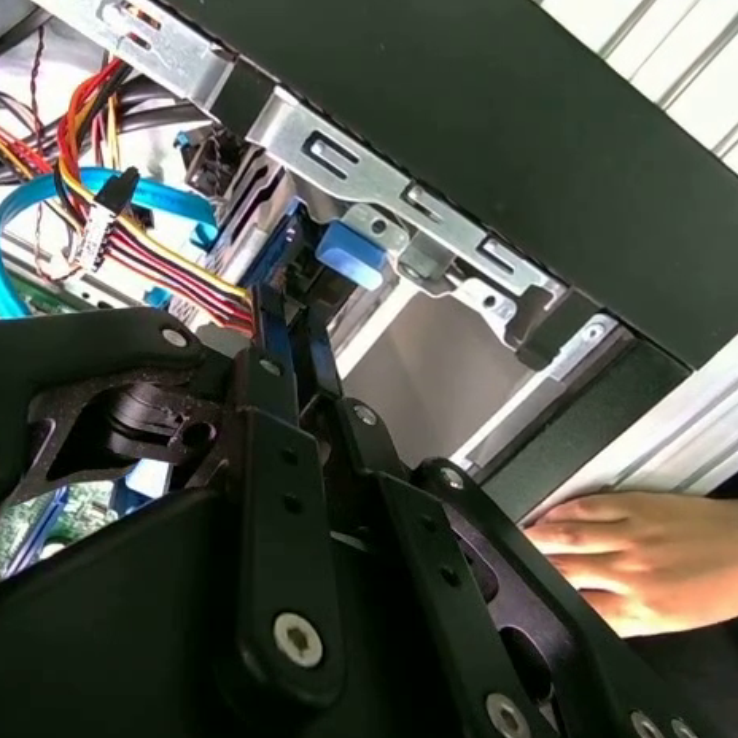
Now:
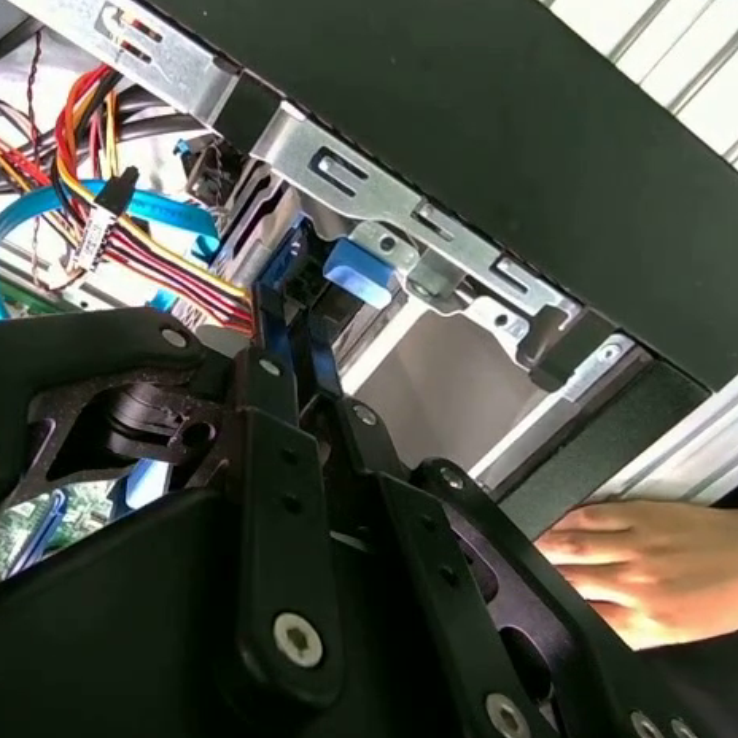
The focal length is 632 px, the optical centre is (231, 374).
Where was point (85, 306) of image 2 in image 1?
[86, 297]
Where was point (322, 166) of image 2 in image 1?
[314, 149]
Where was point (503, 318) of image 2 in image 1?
[491, 300]
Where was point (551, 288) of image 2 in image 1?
[536, 269]
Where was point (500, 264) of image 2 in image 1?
[486, 245]
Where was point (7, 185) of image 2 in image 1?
[12, 175]
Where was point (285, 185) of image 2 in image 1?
[281, 172]
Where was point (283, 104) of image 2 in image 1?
[277, 89]
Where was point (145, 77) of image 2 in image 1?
[145, 63]
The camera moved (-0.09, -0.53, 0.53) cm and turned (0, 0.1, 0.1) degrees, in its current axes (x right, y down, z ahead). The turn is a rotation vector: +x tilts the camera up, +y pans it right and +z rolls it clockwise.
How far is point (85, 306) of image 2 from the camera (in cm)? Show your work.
Match in image 1: (86, 297)
Lens distortion: small
Corrected for the turn = (86, 297) rotated by (0, -0.1, -0.1) degrees = (85, 297)
Parallax in y = 297 - 306 = -9 px, too small to triangulate
Depth ≈ 32.0 cm
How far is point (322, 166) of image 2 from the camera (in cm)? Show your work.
Match in image 1: (314, 149)
Lens distortion: small
Corrected for the turn = (314, 149) rotated by (0, -0.1, -0.1) degrees = (312, 149)
Parallax in y = 149 - 166 = -17 px
Pixels from centre = 149 - 374 = -225 px
Depth = (focal length · move down - pixels from centre · move ahead) / parallax = (632 · (-0.53) - (-225) · 0.53) / (-17) = (-334.96 - (-119.25)) / (-17) = -215.71 / (-17) = 12.7 cm
